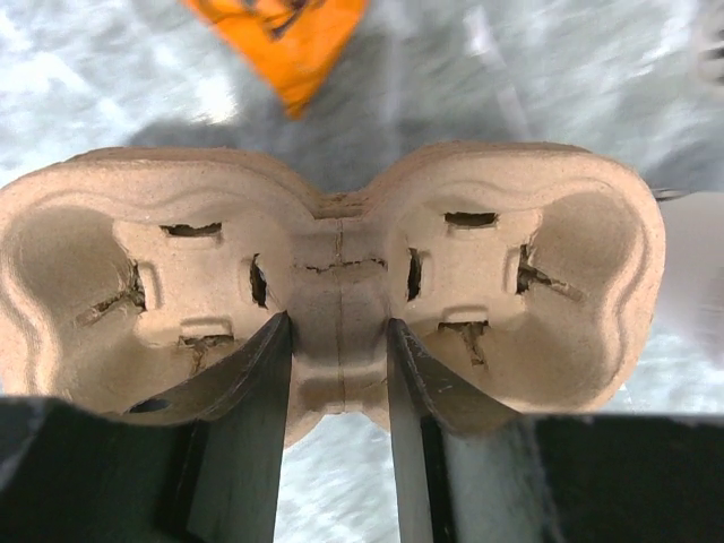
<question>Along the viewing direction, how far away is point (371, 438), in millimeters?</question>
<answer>279 mm.</answer>
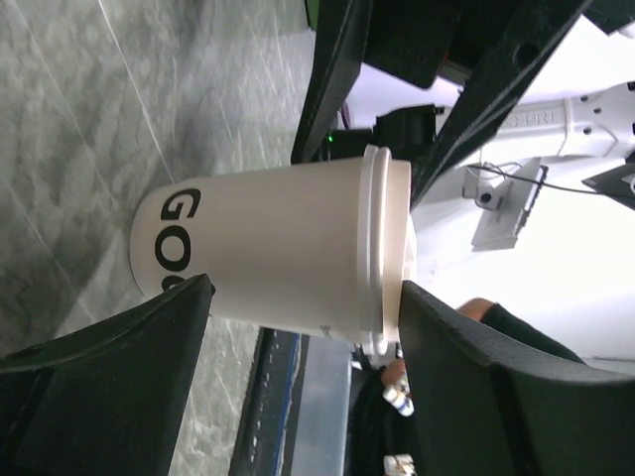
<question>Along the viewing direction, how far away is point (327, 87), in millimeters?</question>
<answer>167 mm.</answer>
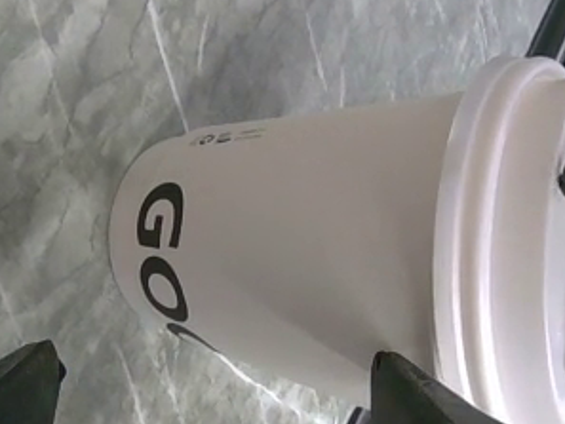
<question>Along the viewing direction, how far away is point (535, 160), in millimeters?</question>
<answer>136 mm.</answer>
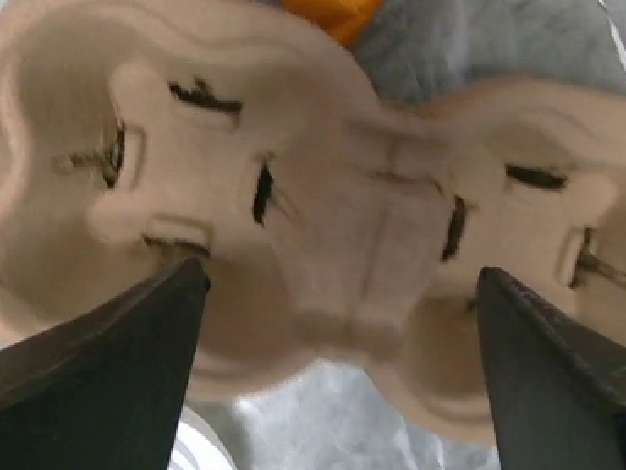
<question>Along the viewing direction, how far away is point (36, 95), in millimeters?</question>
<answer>170 mm.</answer>
